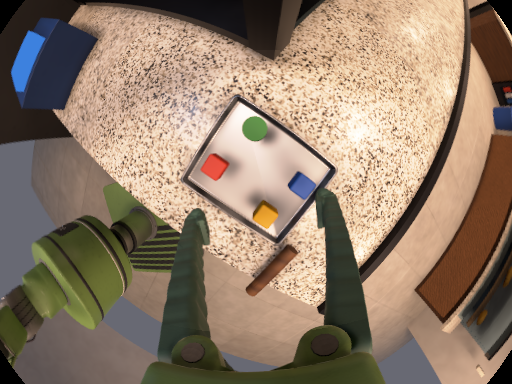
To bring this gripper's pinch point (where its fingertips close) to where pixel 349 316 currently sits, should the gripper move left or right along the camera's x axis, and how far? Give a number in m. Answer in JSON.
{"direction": "right", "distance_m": 0.030}

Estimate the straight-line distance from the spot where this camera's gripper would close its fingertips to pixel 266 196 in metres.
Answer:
0.129

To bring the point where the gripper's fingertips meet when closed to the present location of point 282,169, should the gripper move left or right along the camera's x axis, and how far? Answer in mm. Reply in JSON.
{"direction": "right", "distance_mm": 45}

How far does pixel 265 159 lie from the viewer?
342 millimetres

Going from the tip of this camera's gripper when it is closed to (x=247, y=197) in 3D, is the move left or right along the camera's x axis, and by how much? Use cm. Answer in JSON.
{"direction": "left", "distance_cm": 2.3}

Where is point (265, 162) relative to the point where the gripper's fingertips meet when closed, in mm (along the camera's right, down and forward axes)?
(12, -84, 111)

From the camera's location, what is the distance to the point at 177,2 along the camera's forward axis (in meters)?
0.219

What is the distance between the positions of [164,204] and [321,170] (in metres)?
0.348

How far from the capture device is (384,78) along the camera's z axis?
0.289m

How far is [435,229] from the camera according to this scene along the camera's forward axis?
1.366 m

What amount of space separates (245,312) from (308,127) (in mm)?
1929

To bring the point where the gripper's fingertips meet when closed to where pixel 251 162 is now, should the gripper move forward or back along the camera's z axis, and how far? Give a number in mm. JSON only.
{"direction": "forward", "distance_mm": 112}

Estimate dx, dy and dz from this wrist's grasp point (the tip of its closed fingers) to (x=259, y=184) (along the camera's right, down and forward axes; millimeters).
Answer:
(1, -42, 122)

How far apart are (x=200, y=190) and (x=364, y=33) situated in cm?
54.2

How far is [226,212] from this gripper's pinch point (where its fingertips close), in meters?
0.129

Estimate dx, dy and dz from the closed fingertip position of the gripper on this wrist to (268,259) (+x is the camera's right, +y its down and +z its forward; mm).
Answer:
(23, 130, 169)

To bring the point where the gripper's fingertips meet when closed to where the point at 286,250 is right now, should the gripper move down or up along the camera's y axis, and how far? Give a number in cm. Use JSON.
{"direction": "down", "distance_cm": 9.7}

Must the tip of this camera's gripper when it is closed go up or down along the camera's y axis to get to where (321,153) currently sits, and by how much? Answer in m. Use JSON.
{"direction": "up", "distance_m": 0.098}

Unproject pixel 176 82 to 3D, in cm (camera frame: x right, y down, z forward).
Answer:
(-16.9, -23.2, 31.0)

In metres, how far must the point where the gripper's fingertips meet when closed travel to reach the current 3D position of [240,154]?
0.151
